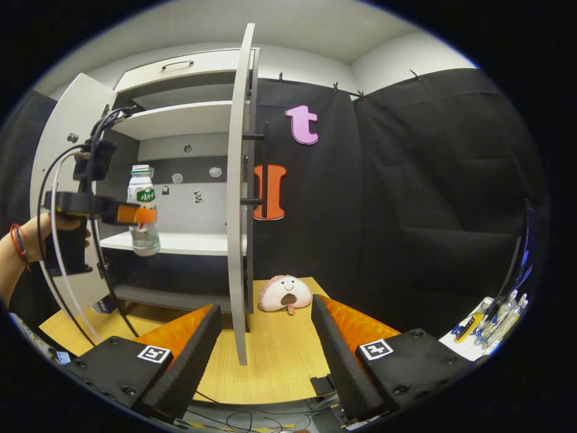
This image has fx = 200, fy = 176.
<question>Which is closer: the spot at pixel x=401, y=285, the spot at pixel x=195, y=154?</question>
<answer>spot at pixel x=195, y=154</answer>
<question>Under 50 cm from the camera, the spot at pixel x=332, y=210? Write 1 for yes and 0 for no.</question>
<answer>0</answer>
<question>How far into the scene is the spot at pixel x=378, y=100, counting from the camera? Measure in cm. Leave out the unit.</question>
<answer>97.4</answer>
<question>Looking from the camera, how much further away is the spot at pixel x=369, y=181 than the spot at pixel x=232, y=277? Measure in cm. Leave out the unit.</question>
<answer>88.7</answer>
<question>Report the depth value at the spot at pixel x=370, y=295. Measure in cm. Leave out the unit.</question>
<answer>103.0</answer>
